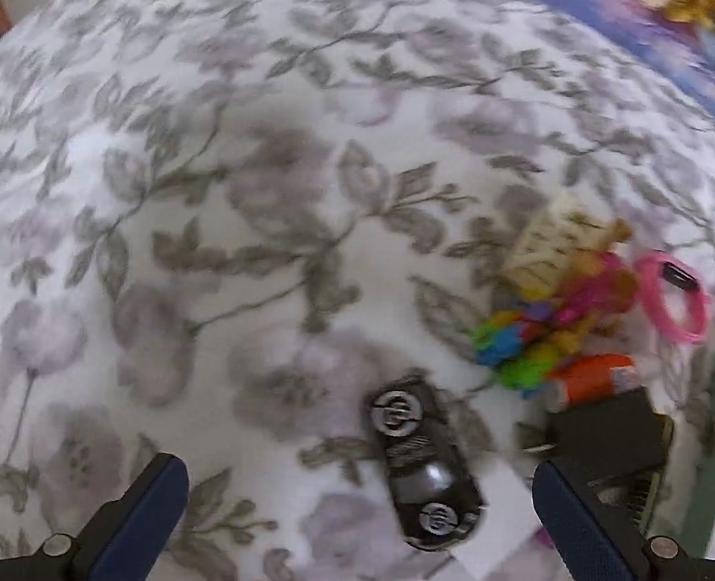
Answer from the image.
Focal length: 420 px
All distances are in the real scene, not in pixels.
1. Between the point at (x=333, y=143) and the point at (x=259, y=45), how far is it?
120 millimeters
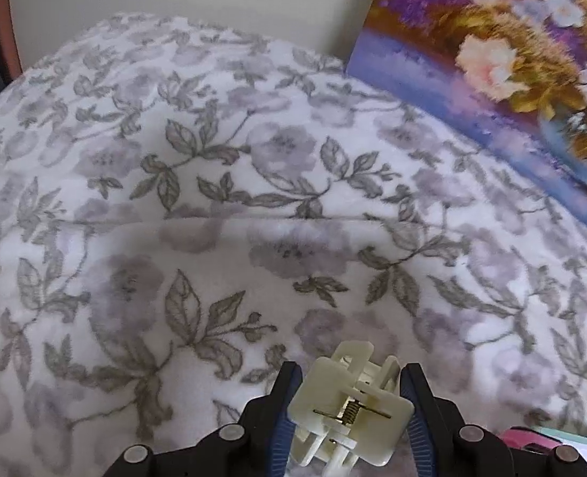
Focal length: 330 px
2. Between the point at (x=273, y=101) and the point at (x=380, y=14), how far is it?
160 millimeters
